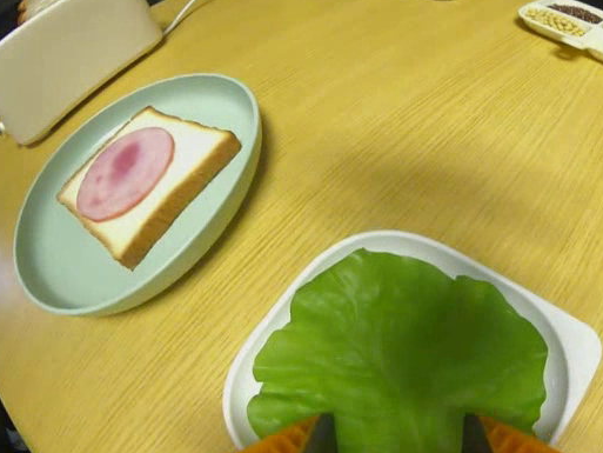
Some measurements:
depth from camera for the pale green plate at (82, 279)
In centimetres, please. 23.6 cm.
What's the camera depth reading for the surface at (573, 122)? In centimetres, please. 22.3 cm.
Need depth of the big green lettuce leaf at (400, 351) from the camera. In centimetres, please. 14.7 cm.
